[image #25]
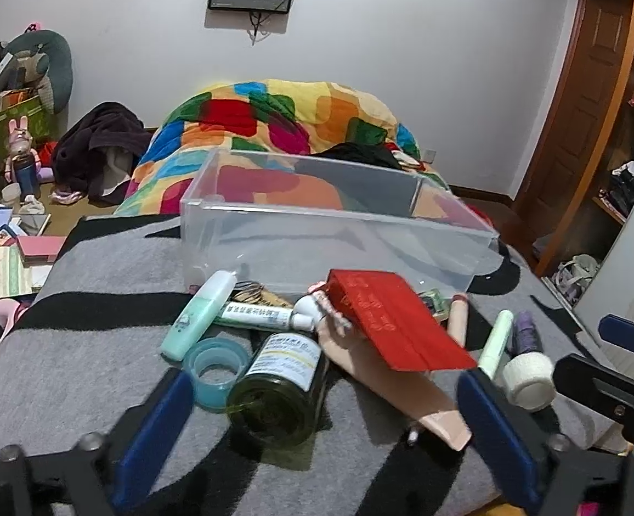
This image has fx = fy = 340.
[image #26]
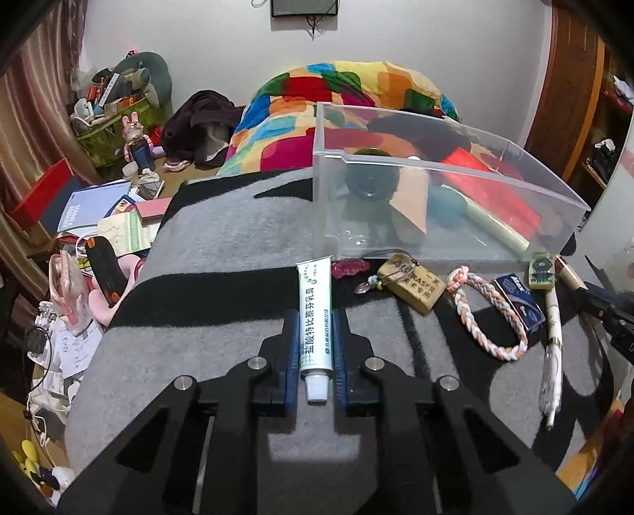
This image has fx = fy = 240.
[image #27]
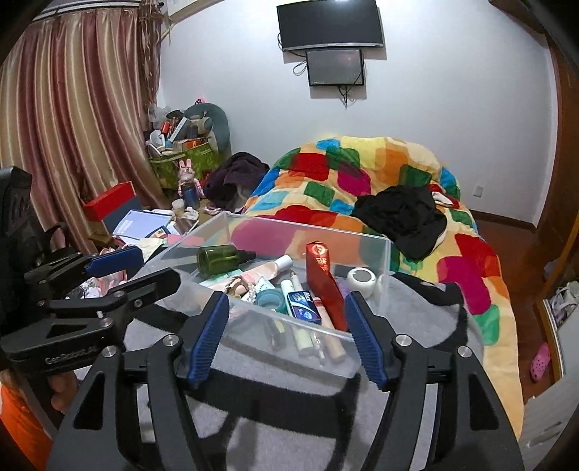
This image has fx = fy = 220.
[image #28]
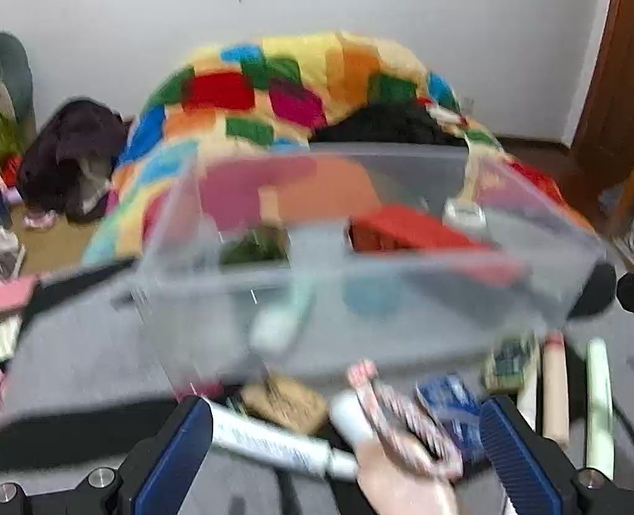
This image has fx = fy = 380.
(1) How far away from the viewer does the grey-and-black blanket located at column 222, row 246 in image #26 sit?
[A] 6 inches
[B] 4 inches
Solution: [A] 6 inches
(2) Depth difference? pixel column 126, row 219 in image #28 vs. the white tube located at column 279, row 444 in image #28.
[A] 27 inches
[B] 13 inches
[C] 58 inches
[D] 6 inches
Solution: [B] 13 inches
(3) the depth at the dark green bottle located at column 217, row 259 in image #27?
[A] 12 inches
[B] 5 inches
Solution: [A] 12 inches
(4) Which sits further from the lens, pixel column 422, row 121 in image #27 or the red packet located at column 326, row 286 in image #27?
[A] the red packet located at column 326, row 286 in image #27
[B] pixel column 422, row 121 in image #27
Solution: [B] pixel column 422, row 121 in image #27
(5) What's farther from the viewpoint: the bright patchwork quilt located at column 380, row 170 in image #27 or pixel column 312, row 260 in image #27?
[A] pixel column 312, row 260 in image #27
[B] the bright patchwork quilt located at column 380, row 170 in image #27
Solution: [B] the bright patchwork quilt located at column 380, row 170 in image #27
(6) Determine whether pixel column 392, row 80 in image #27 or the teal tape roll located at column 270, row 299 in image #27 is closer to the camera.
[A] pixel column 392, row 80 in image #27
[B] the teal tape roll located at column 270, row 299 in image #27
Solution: [B] the teal tape roll located at column 270, row 299 in image #27
